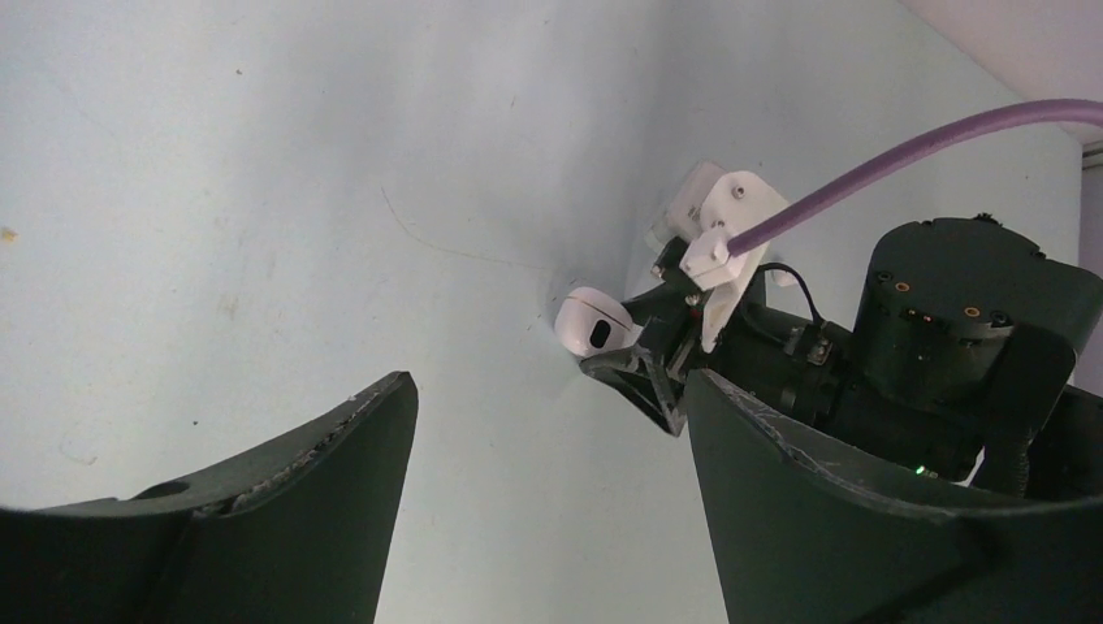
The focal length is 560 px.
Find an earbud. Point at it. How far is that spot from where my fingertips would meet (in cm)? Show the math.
Where the fingertips would meet: at (549, 384), depth ≈ 14.9 cm
Earbud: at (595, 319), depth ≈ 38.3 cm
Forward = object depth − fingertip depth = 38.3 − 14.9 = 23.4 cm
Right of the fingertips ≈ 2.8 cm
Down from the fingertips ≈ -1.5 cm
Distance = √(forward² + right² + down²) = √(23.4² + 2.8² + (-1.5)²) = 23.6 cm
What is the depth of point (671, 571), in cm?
41.1
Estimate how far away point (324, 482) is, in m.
0.091
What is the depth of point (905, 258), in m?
0.203
